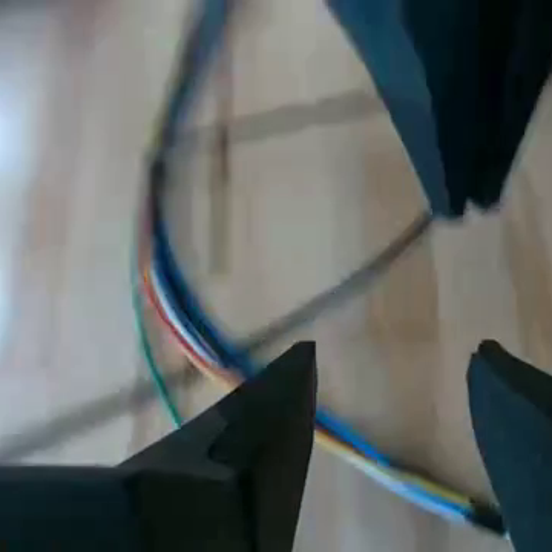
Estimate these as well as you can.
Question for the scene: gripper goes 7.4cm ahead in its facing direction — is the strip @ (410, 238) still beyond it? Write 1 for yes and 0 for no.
1
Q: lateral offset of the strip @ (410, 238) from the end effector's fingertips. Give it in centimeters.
Probably 1.7cm to the right.
